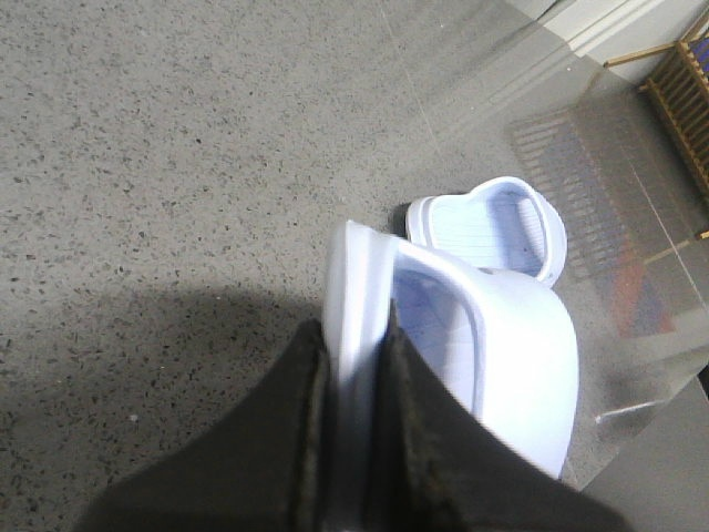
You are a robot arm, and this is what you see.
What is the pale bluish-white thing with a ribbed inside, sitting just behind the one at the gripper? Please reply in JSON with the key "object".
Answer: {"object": "slipper"}
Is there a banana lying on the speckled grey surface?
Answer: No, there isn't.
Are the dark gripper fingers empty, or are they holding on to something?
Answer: They are holding on to something pale.
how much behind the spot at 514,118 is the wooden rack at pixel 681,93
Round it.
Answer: 0.60 meters.
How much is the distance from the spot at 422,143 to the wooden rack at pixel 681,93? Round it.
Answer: 1.10 meters.
